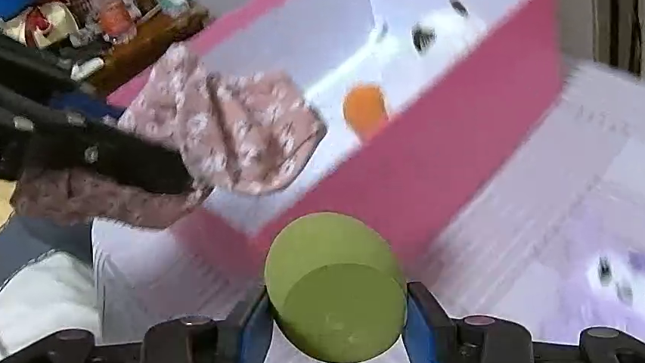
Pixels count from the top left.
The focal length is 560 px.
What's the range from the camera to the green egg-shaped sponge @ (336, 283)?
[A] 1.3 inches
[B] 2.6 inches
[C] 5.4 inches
C
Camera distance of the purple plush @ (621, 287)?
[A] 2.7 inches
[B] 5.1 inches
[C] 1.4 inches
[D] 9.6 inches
D
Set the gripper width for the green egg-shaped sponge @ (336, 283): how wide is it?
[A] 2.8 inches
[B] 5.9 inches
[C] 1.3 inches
C
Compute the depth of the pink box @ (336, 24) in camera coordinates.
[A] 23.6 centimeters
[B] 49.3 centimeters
B
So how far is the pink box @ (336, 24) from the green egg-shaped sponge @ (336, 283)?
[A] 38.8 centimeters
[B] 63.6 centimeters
A
